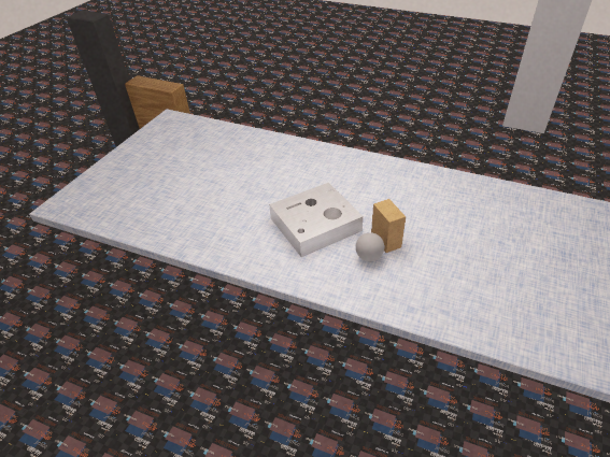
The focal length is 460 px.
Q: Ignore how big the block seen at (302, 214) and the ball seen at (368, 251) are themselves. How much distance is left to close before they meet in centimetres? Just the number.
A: 6
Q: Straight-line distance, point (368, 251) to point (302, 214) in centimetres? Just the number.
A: 22
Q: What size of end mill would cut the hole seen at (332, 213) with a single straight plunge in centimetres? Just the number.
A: 5
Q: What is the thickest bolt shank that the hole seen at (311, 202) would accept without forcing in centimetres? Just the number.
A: 3
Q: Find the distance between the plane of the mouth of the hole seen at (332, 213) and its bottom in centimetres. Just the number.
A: 3
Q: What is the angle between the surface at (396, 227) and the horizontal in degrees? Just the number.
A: 90
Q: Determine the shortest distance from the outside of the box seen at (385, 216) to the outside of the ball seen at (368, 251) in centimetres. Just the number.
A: 1
